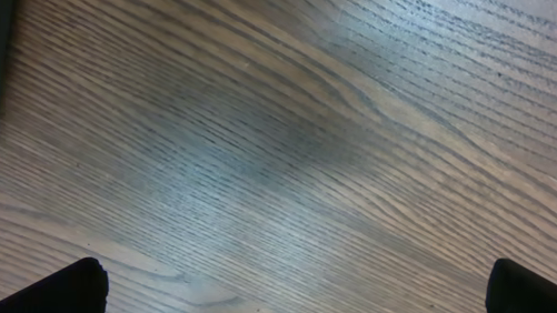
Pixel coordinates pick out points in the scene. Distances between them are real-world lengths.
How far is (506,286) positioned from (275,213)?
0.14m

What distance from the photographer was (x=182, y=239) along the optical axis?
8.89 inches

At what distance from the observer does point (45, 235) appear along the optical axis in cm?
23.3

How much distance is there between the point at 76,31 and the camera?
0.588ft

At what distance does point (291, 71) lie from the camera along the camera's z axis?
179 millimetres

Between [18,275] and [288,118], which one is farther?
[18,275]

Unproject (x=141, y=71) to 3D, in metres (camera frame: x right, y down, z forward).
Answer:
(-0.069, -0.043, 0.185)

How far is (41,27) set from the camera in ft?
0.59

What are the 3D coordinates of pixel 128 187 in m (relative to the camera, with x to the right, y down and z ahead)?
(-0.087, 0.018, 0.214)

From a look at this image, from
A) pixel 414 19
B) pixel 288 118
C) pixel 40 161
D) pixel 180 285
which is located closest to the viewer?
pixel 414 19

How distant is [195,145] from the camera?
0.20 m

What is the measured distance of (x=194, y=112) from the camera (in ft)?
0.63

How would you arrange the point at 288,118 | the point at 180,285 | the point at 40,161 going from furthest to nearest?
the point at 180,285, the point at 40,161, the point at 288,118

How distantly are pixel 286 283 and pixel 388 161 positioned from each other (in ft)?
0.34

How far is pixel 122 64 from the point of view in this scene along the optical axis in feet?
0.60

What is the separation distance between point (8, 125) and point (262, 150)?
0.14 metres

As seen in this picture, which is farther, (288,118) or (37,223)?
(37,223)

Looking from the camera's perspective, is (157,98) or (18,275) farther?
(18,275)

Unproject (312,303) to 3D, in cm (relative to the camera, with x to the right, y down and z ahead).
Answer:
(2.3, 9.8, 23.9)

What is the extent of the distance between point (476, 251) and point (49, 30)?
0.26 metres

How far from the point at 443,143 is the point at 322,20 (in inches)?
3.54

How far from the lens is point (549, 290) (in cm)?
7.3
